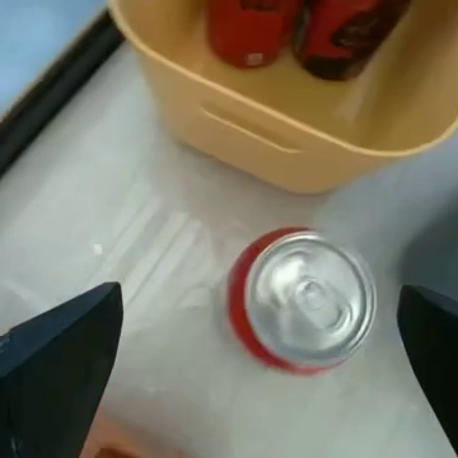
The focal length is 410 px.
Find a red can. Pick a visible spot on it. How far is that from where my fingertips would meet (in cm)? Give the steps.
Where the fingertips would meet: pixel (247, 305), depth ≈ 11.0 cm
Red can: pixel (249, 24), depth ≈ 27.5 cm
Forward = object depth - fingertip depth = 27.5 - 11.0 = 16.5 cm
Right of the fingertips ≈ 1.7 cm
Down from the fingertips ≈ -15.9 cm
Straight-line distance = √(forward² + right² + down²) = √(16.5² + 1.7² + (-15.9)²) = 23.0 cm
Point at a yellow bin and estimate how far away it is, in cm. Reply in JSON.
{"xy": [300, 129], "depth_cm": 19.0}
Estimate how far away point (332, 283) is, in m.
0.167
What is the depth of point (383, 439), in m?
0.276
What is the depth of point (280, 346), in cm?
16.3
